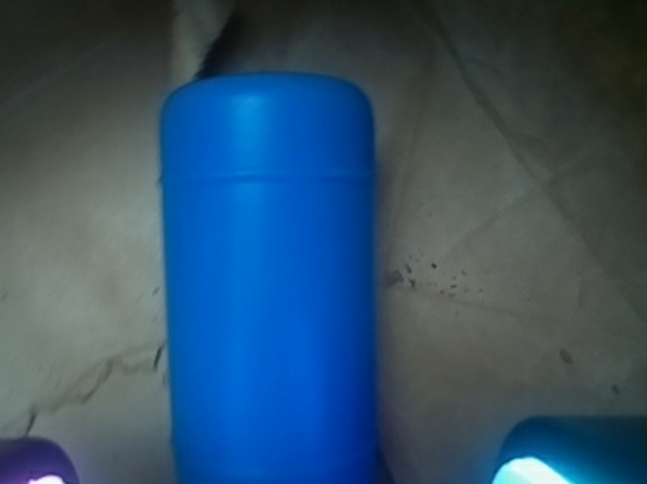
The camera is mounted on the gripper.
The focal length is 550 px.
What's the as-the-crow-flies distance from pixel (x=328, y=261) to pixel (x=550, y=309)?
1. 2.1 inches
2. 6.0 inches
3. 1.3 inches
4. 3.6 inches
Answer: 1.
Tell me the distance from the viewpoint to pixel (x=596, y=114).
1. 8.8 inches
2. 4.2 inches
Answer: 2.
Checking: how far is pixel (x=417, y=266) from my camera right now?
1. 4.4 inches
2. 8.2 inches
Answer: 1.
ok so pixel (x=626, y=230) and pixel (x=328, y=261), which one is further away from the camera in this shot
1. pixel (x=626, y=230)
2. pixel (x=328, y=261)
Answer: 1.
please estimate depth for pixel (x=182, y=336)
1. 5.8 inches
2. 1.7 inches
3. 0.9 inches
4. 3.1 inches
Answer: 4.
